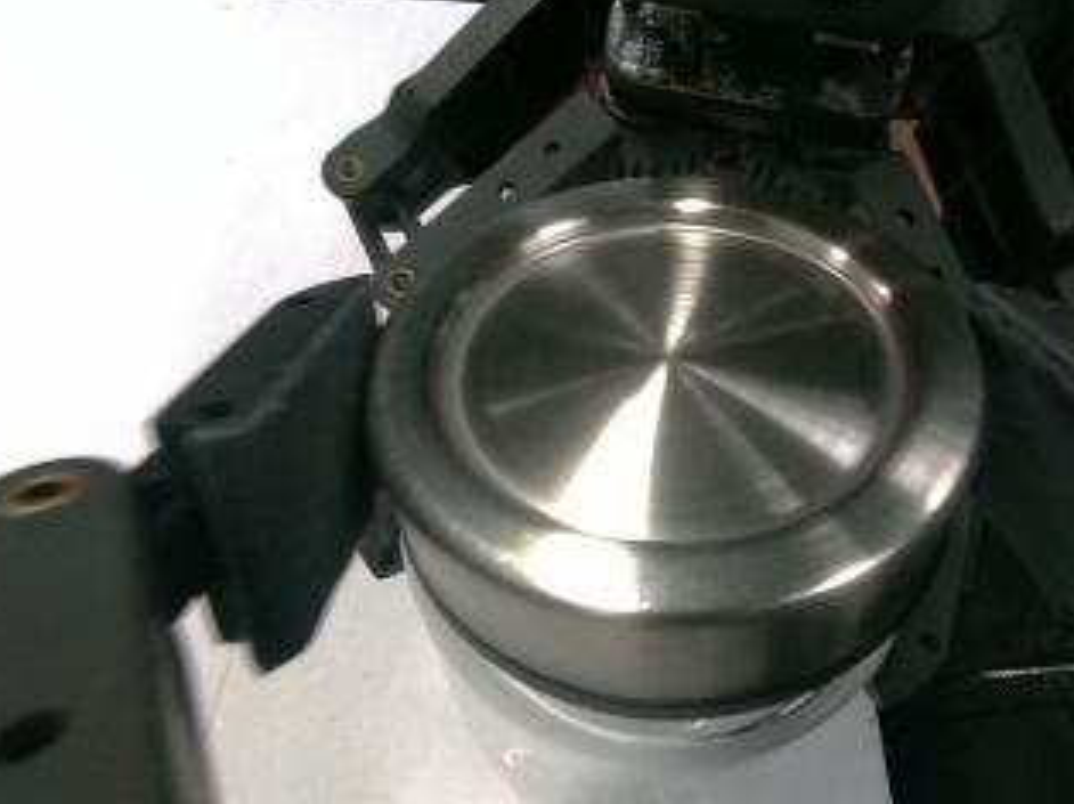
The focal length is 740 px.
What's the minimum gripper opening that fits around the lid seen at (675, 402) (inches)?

2.5 in

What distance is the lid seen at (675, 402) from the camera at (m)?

0.081 m

